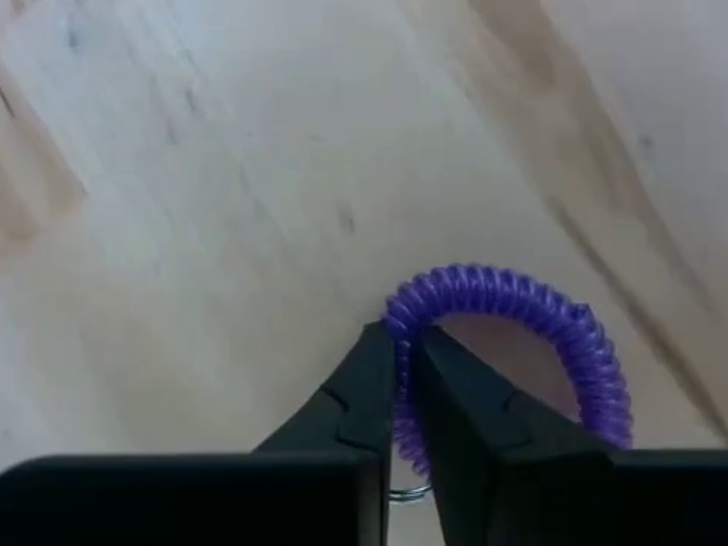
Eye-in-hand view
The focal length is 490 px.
<question>Estimate how far from the lens the spot at pixel [593, 422] is. Give it in centimeters.</question>
<answer>9.8</answer>
<question>Estimate how far from the lens the spot at pixel [639, 293] is. Give it in centimeters.</question>
<answer>10.0</answer>
<question>Estimate how far from the lens the spot at pixel [422, 331] is. Give it in centimeters.</question>
<answer>10.2</answer>
<question>Estimate how far from the lens the spot at pixel [72, 395] is. Give it in centimeters.</question>
<answer>12.3</answer>
<question>Estimate how far from the lens the spot at pixel [231, 475] is. Give it in centimeters.</question>
<answer>3.4</answer>
<question>Estimate how far from the lens the spot at pixel [263, 335] is. Give it in centimeters.</question>
<answer>11.4</answer>
